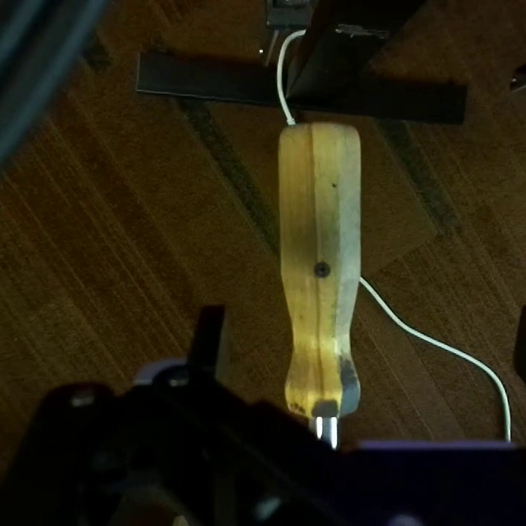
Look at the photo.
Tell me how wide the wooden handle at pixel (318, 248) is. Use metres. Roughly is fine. The wooden handle at pixel (318, 248) is roughly 0.03 metres across.
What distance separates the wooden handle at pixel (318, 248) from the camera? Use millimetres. The wooden handle at pixel (318, 248) has a depth from the camera of 225 millimetres.
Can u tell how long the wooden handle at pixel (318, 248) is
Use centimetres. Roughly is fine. Tip to tip, the wooden handle at pixel (318, 248) measures about 13 centimetres.
